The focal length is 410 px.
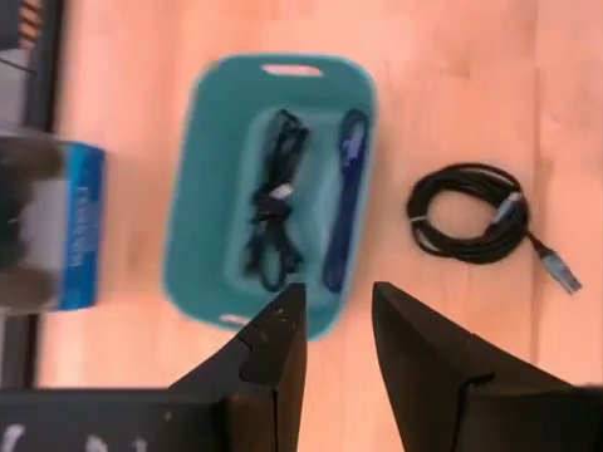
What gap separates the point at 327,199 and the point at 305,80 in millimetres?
103

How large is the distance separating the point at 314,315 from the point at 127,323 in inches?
8.83

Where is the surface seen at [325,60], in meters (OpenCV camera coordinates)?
(0.018, -0.119, 0.295)

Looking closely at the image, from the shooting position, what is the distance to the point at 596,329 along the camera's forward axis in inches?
11.88

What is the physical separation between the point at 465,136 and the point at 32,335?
50.9 centimetres

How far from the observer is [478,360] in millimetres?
62

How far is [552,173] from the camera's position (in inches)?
12.48

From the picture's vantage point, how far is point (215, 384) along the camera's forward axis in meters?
0.057

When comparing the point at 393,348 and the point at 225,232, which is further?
the point at 225,232

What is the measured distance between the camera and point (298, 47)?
38.9 cm

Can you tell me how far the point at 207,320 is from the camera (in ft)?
1.050

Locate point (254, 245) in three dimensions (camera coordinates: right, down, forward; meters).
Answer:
(-0.043, 0.018, 0.375)

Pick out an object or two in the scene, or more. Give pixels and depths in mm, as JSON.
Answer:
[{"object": "bin", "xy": [199, 188], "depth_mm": 347}]

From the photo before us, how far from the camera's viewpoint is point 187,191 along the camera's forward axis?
1.100ft

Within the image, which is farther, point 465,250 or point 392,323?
point 465,250

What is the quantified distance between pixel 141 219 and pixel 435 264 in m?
0.300

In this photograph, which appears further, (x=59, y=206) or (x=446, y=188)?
(x=59, y=206)

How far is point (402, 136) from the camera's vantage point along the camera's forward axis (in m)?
0.354
